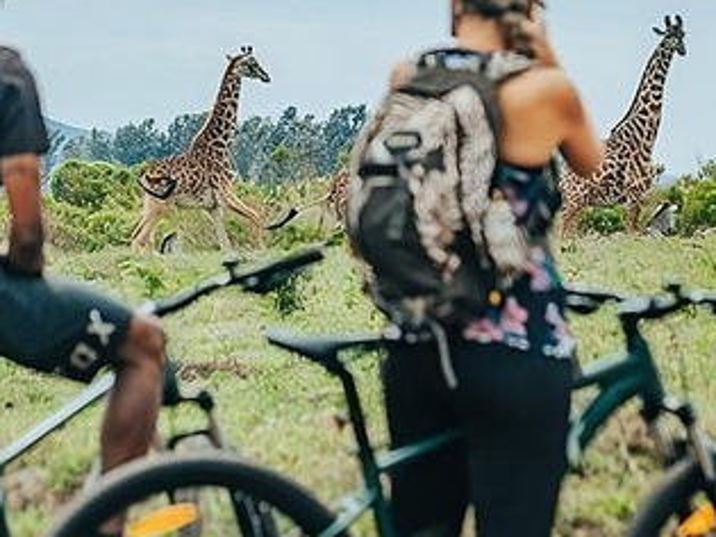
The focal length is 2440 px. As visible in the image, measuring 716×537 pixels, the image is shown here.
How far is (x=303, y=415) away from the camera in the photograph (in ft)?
36.8

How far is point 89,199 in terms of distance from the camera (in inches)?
1336

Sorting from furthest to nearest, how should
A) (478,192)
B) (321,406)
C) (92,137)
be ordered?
(92,137) → (321,406) → (478,192)

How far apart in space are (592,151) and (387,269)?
0.60 metres

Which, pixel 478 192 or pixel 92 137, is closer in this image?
pixel 478 192

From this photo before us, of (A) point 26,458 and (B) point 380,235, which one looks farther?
(A) point 26,458

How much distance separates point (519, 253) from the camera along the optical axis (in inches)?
233

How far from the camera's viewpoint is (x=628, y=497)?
30.8 ft

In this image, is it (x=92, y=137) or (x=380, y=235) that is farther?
(x=92, y=137)

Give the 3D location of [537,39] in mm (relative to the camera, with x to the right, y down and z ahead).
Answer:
(444, -565, 6050)

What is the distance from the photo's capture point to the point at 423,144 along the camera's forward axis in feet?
19.2

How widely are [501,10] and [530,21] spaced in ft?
0.29

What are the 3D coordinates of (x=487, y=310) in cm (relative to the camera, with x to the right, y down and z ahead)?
(31, 10, 593)

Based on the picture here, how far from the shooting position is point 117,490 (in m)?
5.89

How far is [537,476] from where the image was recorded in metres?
6.04

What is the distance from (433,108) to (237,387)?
250 inches

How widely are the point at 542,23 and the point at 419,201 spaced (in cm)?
61

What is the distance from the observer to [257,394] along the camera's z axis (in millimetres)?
11876

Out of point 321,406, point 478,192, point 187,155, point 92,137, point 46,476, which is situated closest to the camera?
point 478,192

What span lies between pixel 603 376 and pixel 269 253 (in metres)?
17.0

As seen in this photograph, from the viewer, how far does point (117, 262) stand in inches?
804

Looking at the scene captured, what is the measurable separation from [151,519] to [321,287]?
11.0m

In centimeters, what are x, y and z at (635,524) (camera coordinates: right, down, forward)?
(72, 66, 637)
